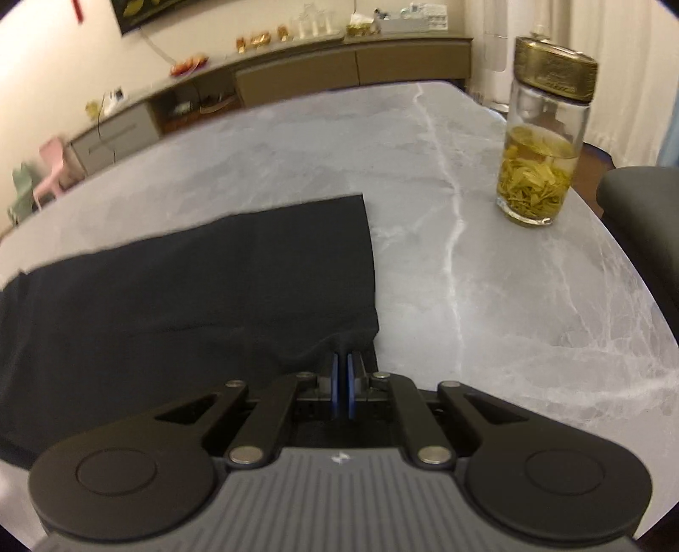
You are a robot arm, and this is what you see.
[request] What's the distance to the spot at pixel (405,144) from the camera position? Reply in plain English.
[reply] The distance from the camera to the spot at pixel (405,144) is 37.5 cm.
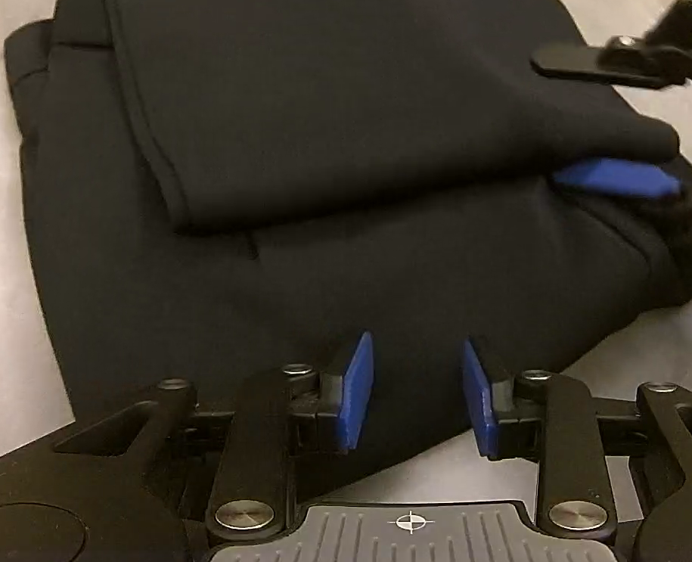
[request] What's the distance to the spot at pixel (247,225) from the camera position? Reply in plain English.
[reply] The distance from the camera to the spot at pixel (247,225) is 17.2 cm.
